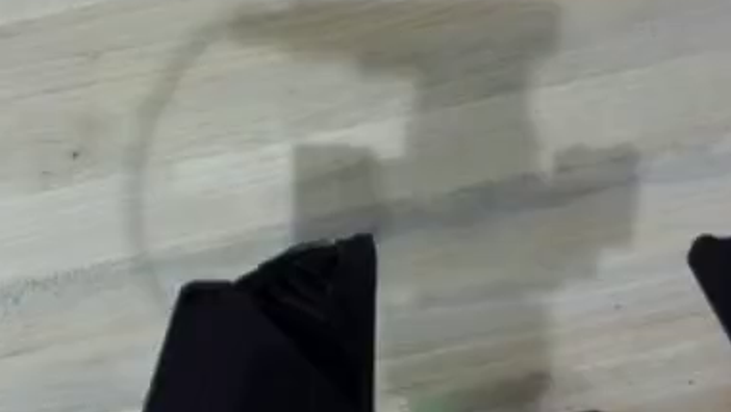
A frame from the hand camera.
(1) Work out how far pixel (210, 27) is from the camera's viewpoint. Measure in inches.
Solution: 15 inches.
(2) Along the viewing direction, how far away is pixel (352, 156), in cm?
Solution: 39 centimeters.
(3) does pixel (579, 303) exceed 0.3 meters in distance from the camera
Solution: Yep.
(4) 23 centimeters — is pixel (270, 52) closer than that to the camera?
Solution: Nope.
